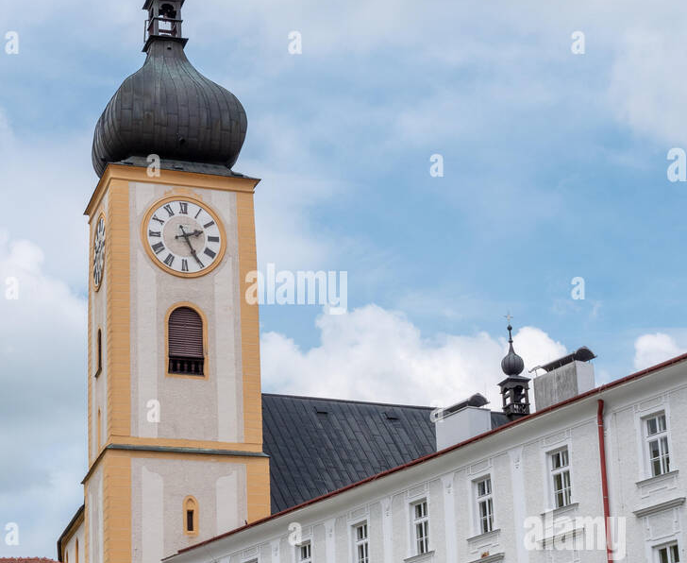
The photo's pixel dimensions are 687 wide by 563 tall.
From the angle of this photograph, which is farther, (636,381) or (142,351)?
(142,351)

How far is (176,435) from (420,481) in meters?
17.5

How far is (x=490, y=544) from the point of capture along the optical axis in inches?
1403

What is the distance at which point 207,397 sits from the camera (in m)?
55.1

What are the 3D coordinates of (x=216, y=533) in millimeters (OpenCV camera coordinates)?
(-4212, 8347, 53062)

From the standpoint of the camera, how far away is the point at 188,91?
2320 inches

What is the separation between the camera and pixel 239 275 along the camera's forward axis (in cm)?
5717

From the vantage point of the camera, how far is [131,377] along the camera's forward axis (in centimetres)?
5436

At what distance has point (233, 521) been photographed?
176 feet

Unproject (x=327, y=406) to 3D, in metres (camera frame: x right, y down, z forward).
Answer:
(-0.58, 4.64, 59.58)

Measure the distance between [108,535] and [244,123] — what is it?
1649 cm

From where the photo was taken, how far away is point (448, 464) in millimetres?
37469

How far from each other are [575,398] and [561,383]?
4401 millimetres

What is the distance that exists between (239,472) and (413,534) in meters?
16.9

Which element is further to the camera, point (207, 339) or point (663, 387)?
point (207, 339)

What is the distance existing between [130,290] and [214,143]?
6.70 metres

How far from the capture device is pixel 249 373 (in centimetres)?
5588

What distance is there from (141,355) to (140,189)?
6.22 m

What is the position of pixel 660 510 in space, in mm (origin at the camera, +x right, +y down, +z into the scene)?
(6280, 4542, 31973)

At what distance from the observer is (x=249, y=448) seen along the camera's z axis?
180 ft

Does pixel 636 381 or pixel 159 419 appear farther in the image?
pixel 159 419
